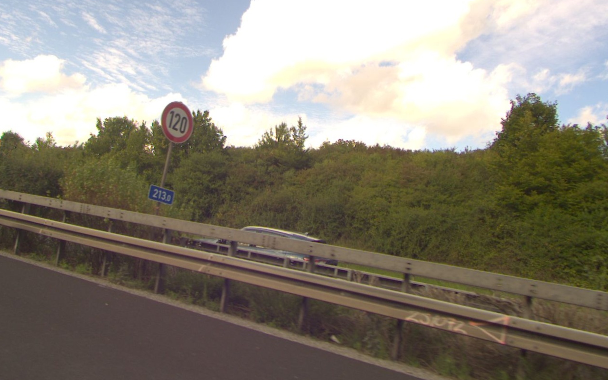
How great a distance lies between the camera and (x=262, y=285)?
21.4 ft

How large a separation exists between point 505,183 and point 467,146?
19240 mm

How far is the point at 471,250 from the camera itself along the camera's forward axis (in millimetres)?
30054

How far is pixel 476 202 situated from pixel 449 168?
5.21 m

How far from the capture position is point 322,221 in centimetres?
3647

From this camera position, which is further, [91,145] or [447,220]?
[91,145]

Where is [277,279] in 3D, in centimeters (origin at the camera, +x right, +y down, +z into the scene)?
(-37, 119, 652)

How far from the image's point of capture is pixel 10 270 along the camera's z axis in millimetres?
6885

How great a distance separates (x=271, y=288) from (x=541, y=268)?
26048mm

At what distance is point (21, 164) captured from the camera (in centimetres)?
966

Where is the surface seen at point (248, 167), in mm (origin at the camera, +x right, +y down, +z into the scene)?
(-5232, -2009, 44074)

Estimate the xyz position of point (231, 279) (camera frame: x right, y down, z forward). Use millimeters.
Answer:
(-1061, 1248, 6774)

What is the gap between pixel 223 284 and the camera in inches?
320

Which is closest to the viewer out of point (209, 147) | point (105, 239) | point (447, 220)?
point (105, 239)

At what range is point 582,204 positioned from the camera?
1149 inches

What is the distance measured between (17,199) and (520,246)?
2779 cm

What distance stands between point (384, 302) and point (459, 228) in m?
26.7

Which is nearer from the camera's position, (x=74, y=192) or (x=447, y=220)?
(x=74, y=192)

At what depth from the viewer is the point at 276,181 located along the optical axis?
43.3 meters

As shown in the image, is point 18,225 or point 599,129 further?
point 599,129

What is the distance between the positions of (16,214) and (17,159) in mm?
1281

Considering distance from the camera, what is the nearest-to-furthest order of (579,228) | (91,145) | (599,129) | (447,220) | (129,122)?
(579,228), (447,220), (599,129), (91,145), (129,122)

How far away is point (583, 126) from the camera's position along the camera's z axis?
3205cm
